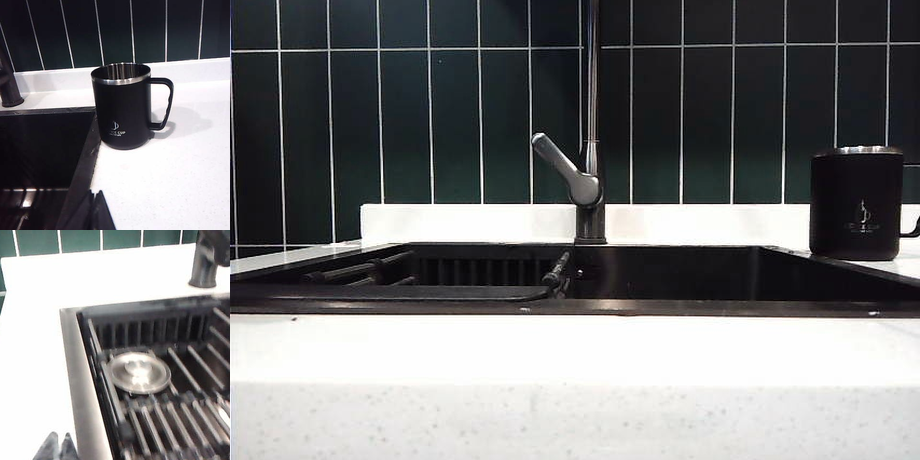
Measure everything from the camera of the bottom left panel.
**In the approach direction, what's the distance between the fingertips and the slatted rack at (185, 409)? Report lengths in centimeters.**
19.2 cm.

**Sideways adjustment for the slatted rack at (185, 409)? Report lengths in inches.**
Right by 4.8 in.

